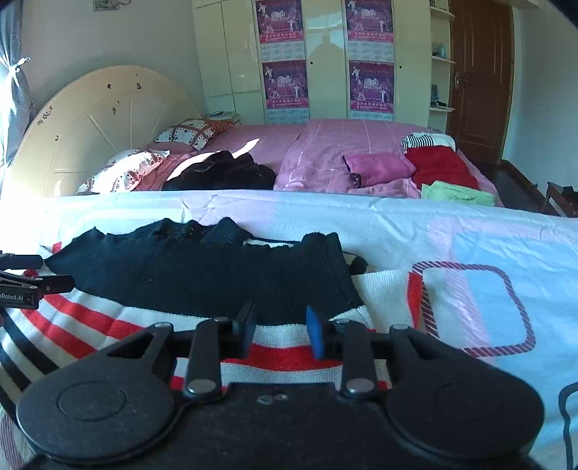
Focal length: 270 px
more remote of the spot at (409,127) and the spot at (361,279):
spot at (409,127)
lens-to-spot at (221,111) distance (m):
2.29
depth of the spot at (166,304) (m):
0.20
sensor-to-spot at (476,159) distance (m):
2.38
